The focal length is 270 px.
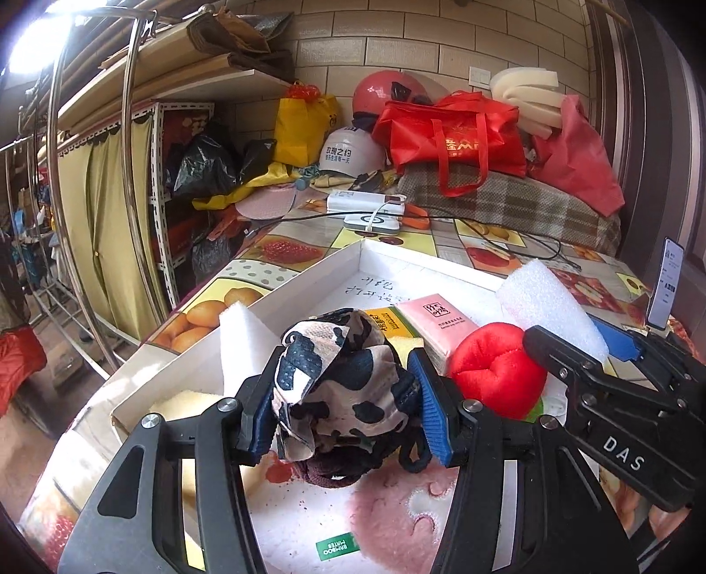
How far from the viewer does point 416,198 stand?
676mm

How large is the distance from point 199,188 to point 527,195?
96.8 centimetres

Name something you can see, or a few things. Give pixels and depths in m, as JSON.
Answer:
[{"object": "pale yellow sponge", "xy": [186, 404], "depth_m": 0.123}, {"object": "shallow white cardboard box", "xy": [305, 283], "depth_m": 0.241}, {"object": "red plush lips-shaped toy", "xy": [495, 370], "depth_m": 0.128}, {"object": "yellow-green tissue pack", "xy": [392, 326], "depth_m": 0.196}, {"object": "white foam block", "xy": [240, 339], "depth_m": 0.138}, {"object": "pink tissue pack", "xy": [434, 321], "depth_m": 0.204}]

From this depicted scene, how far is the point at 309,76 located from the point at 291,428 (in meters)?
1.147

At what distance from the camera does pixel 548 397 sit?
16.0 cm

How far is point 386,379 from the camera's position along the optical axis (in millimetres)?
90

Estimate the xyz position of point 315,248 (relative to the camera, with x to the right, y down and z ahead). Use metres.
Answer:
(-0.048, -0.057, 0.380)

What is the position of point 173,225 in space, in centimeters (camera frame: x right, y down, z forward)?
(-62.1, -22.5, 79.7)

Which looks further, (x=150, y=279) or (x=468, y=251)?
(x=150, y=279)

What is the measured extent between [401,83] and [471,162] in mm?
328

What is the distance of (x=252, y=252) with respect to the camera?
0.343 metres

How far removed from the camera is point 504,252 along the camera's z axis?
43.1 cm

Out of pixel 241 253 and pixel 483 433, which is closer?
pixel 483 433

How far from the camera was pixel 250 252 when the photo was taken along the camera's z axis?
343 millimetres

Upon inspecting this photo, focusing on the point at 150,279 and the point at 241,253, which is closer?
the point at 241,253

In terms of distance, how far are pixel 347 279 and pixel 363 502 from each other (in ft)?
0.752

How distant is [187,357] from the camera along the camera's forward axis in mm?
141

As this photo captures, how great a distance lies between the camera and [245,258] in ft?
1.078
